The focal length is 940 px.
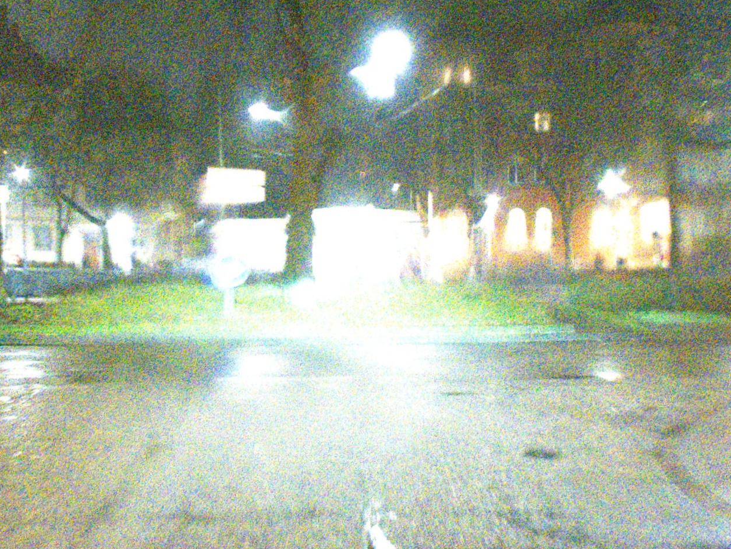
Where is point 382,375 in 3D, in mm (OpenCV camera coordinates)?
(215, 1225, 11979)

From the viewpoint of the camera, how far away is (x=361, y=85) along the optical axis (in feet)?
82.0

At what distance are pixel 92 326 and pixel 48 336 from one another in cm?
84

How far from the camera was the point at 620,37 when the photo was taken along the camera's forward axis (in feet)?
72.7

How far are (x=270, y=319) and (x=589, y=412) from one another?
9184 millimetres

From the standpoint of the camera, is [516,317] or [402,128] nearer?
[516,317]

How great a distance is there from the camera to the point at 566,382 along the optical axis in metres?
11.2

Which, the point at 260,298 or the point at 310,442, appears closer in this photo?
the point at 310,442

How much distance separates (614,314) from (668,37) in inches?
241

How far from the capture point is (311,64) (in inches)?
775

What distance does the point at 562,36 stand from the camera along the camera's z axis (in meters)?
19.1

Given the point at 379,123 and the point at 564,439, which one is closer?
the point at 564,439

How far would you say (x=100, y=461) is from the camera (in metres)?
7.01

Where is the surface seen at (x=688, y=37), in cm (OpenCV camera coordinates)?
(649, -455, 1899)

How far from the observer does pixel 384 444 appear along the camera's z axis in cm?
770

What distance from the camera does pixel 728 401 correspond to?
6863 mm

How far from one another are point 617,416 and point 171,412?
4.32 metres

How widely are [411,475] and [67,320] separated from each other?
12.9 metres

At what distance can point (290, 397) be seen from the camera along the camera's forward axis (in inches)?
401

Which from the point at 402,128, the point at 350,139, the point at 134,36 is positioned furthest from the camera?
the point at 350,139

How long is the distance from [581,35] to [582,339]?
240 inches

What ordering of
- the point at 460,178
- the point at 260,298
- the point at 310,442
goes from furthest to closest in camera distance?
the point at 460,178 > the point at 260,298 > the point at 310,442

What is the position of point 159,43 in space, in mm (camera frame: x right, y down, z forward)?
(-4750, -5068, 21423)
